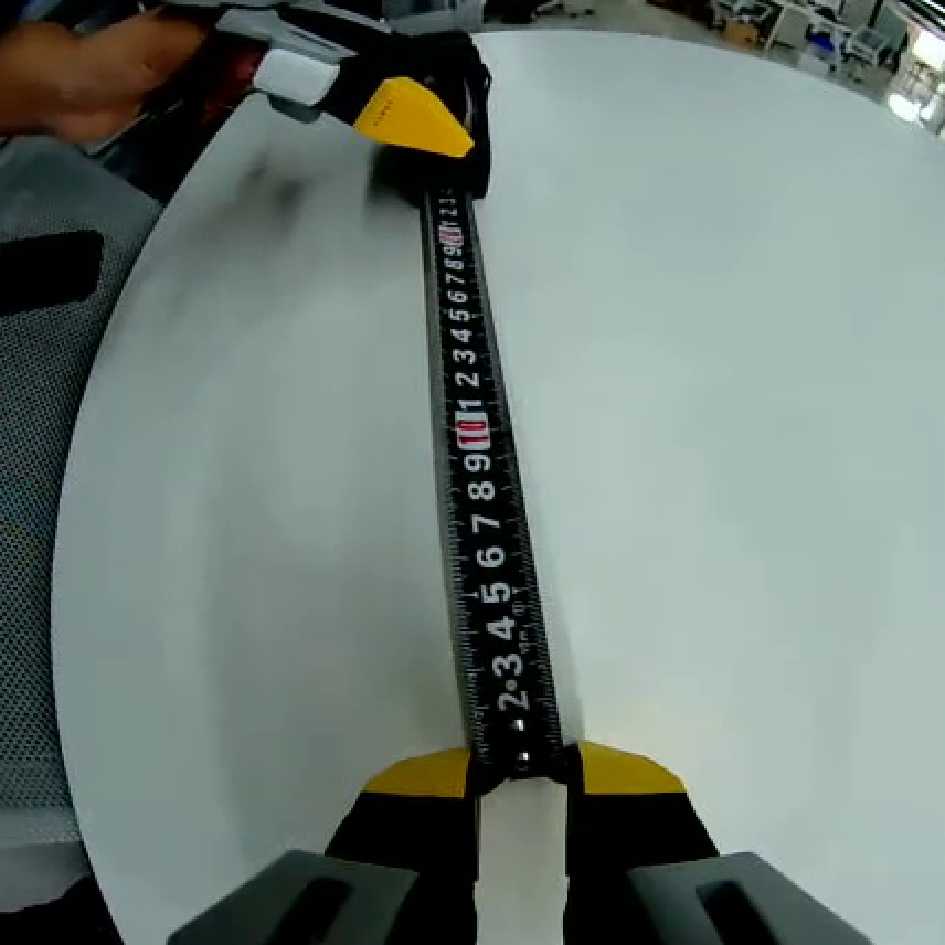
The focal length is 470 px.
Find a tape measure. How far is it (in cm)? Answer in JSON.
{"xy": [491, 581], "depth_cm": 11.7}
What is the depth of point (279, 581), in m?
0.141
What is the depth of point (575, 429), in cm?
15.3
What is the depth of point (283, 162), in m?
0.218
